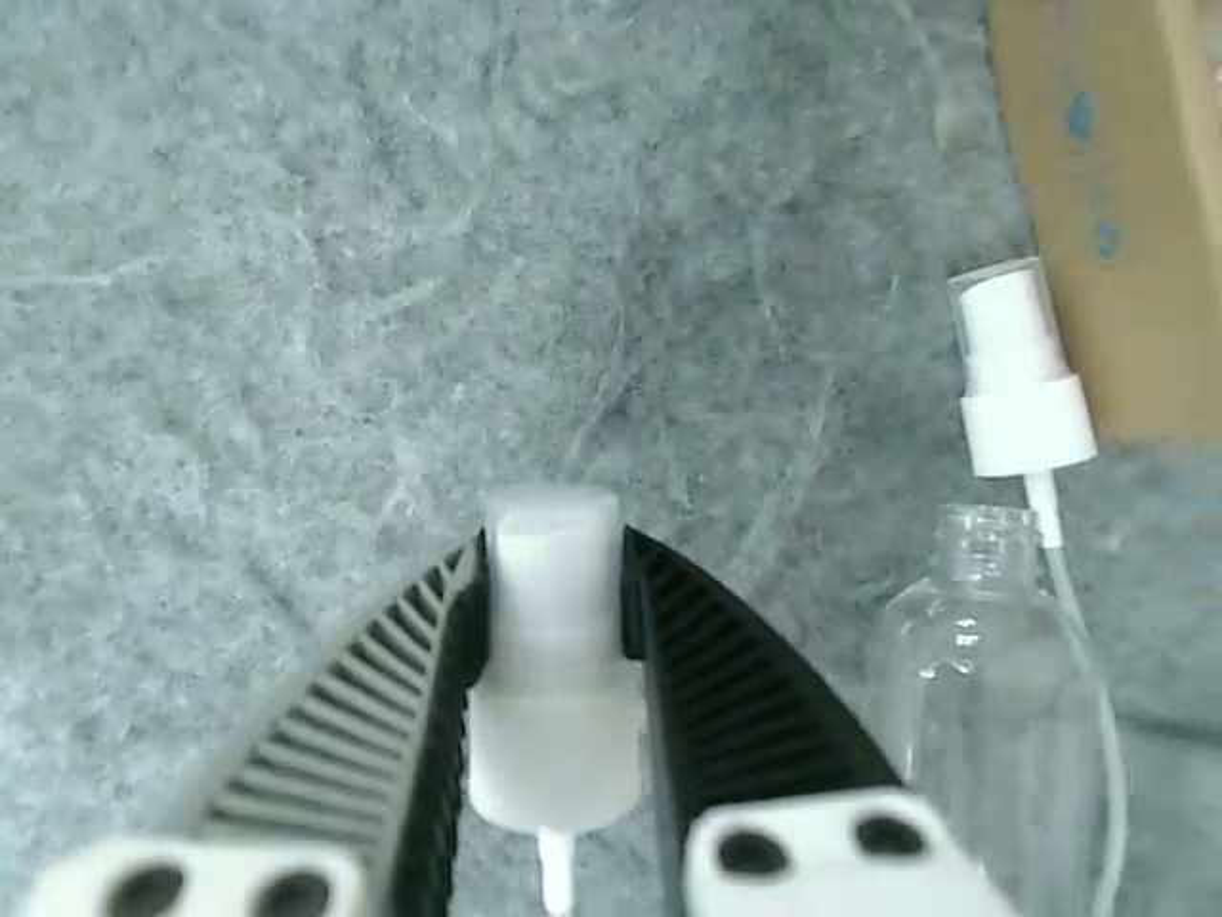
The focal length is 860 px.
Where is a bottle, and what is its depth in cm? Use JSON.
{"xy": [982, 711], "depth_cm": 18.6}
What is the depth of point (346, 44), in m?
0.185
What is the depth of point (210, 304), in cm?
18.5
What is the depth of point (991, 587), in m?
0.186
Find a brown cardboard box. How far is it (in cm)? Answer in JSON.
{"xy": [1104, 81], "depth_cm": 14.5}
